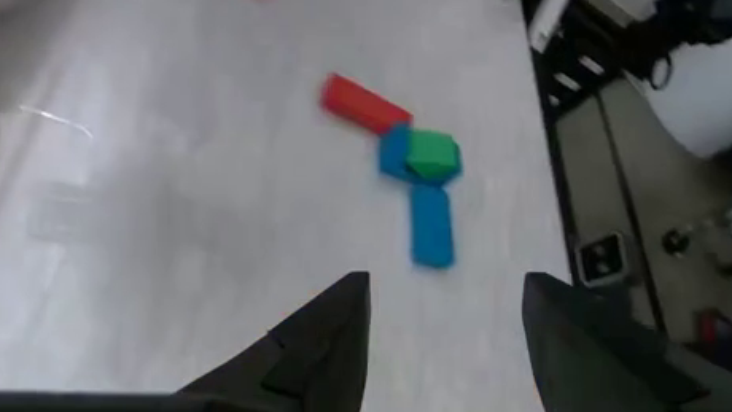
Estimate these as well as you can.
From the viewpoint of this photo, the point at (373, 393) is 309mm away.
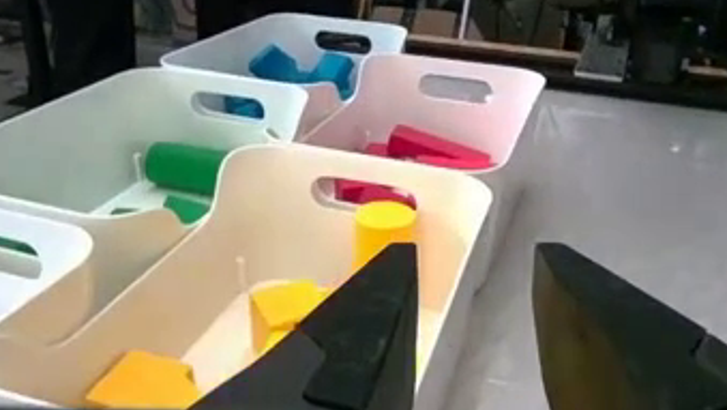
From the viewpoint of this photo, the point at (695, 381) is 63mm away.
